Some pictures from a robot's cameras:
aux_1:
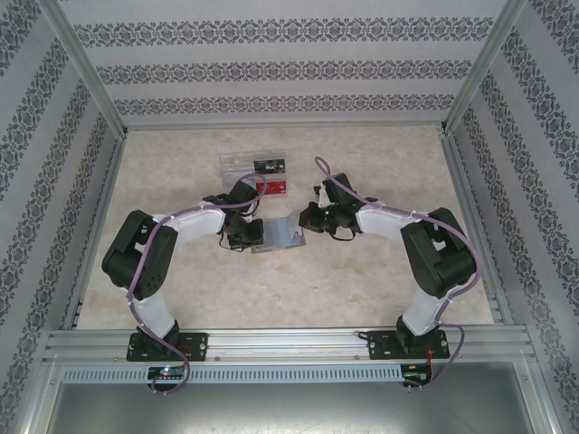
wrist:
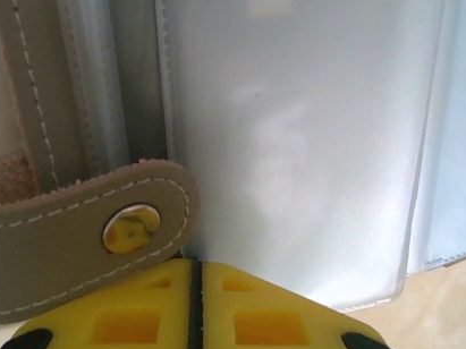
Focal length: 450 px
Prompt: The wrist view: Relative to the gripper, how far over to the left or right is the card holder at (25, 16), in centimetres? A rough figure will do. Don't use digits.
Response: three centimetres left

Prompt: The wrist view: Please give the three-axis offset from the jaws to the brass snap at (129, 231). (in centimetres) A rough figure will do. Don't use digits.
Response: one centimetre left; two centimetres up; one centimetre back

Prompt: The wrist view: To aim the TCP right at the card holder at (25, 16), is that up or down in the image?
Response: up

